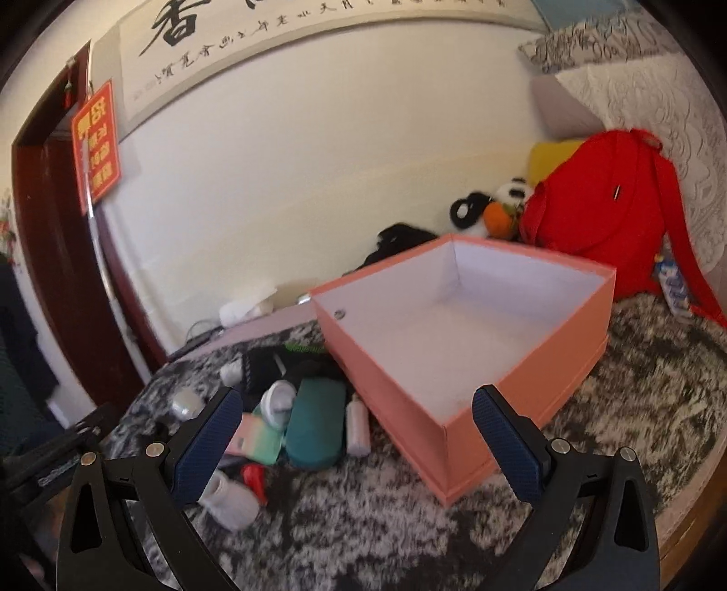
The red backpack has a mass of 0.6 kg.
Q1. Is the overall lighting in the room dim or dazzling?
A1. Dim

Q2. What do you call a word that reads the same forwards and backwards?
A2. A palindrome

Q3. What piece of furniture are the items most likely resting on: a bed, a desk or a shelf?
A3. Bed

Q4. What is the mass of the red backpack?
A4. The red backpack has a mass of 0.6 kg.

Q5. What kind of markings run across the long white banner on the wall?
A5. Black Chinese calligraphy

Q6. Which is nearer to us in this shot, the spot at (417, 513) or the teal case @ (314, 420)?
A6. the spot at (417, 513)

